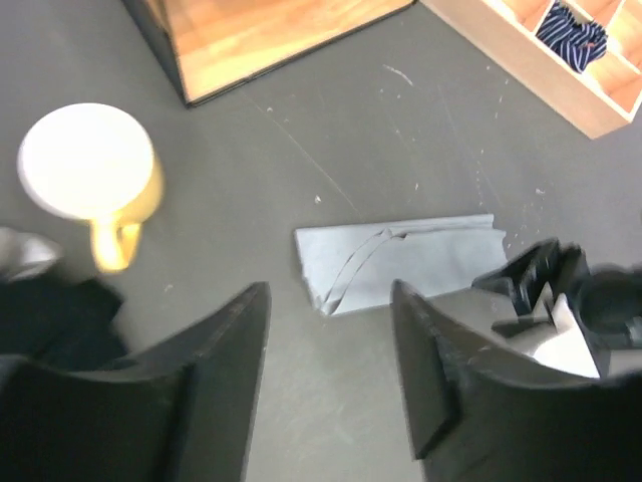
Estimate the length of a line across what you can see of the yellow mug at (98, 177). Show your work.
True size ~ 8.2 cm
Edge pixels: (59, 216), (146, 132)
Size in the image = sqrt((146 - 59)**2 + (216 - 132)**2) = 121 px
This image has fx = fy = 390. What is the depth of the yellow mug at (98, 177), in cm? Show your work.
Depth = focal length * true size / size in the image = 390 * 8.2 / 121 = 26.4 cm
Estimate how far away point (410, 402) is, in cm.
11.6
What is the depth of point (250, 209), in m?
0.391
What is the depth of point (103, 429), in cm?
5.0
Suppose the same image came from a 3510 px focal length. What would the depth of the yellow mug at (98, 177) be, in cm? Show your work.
Depth = focal length * true size / size in the image = 3510 * 8.2 / 121 = 237.9 cm
